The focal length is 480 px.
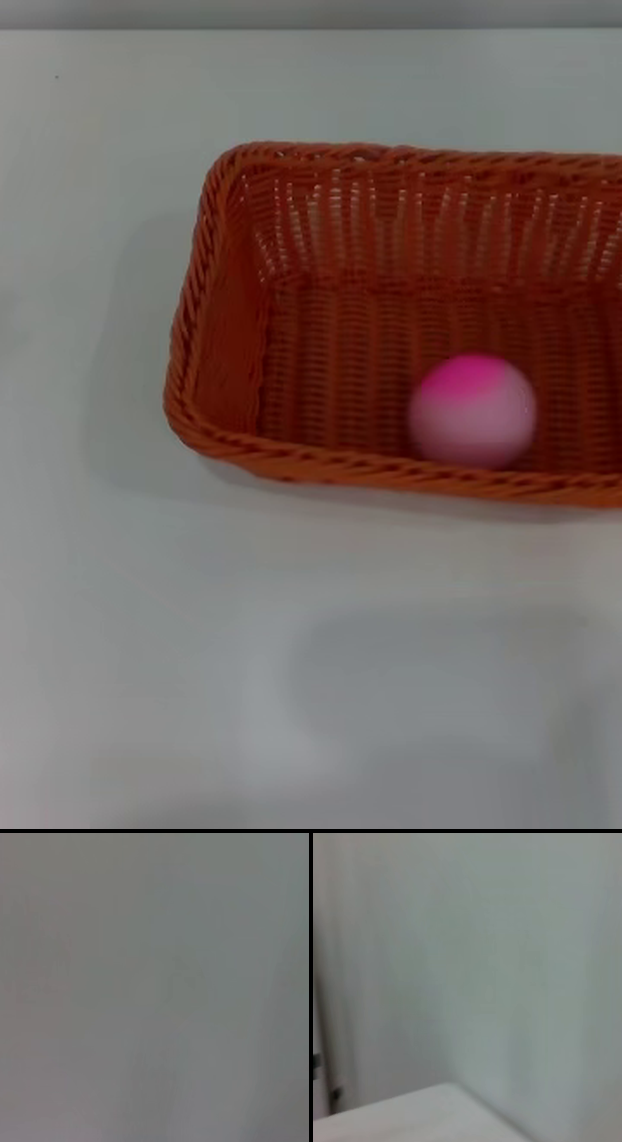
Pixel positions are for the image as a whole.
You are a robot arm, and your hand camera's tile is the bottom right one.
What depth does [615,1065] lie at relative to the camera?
0.437m

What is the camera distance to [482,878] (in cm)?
56.3

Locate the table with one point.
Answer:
(409,1131)

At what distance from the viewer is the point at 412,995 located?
31.76 inches

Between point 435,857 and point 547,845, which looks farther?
point 435,857

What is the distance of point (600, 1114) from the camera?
0.461 metres

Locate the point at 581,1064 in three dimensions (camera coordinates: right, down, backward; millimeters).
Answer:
(112, 76, -471)

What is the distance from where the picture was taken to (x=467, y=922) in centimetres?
61.4

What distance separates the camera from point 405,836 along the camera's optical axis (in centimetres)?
71.9

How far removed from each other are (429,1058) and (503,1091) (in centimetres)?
21.2

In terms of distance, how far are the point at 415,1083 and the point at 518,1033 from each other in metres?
0.355

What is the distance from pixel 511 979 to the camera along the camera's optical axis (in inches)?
21.65

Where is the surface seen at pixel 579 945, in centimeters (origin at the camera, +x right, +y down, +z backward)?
(10.4, -3.9, -44.3)

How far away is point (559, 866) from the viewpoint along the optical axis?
44.6 cm

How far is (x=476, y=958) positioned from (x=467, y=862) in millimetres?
117

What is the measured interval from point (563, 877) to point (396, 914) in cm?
41.6

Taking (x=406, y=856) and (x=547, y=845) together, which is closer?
(x=547, y=845)
